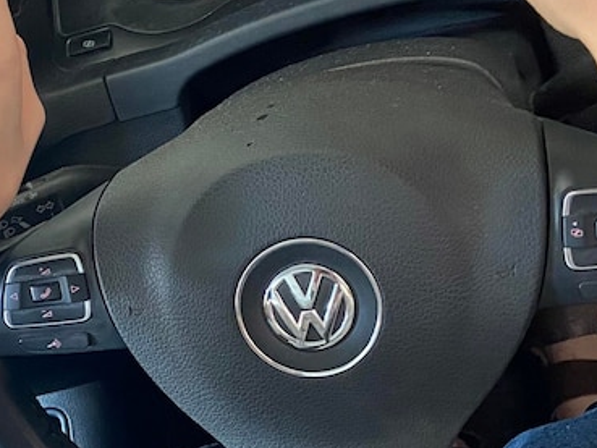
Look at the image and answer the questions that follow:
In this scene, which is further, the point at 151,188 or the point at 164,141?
the point at 164,141

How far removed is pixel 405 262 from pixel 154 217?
14cm

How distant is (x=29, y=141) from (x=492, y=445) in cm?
46

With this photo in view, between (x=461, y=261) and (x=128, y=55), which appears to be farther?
(x=128, y=55)

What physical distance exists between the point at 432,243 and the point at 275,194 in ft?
0.28

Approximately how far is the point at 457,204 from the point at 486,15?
20cm

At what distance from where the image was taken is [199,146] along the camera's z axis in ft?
2.07

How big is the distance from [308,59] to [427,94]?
0.16m

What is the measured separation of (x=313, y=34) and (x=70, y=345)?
269 millimetres

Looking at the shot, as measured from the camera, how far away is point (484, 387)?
23.9 inches

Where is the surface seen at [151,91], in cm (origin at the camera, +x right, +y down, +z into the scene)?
(-10, -9, 82)

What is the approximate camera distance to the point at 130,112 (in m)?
0.84

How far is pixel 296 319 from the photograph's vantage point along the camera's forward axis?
23.7 inches

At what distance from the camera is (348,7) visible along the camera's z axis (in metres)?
0.73

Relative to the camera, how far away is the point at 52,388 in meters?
0.75

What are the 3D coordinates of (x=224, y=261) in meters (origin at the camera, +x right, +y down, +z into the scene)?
(-0.04, 0.02, 0.61)

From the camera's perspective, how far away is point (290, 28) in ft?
2.45

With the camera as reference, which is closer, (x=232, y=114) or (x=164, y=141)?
(x=232, y=114)

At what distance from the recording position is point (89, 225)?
0.65 m

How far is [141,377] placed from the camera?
960 mm

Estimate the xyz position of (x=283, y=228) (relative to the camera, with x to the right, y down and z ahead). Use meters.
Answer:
(-0.01, 0.00, 0.60)
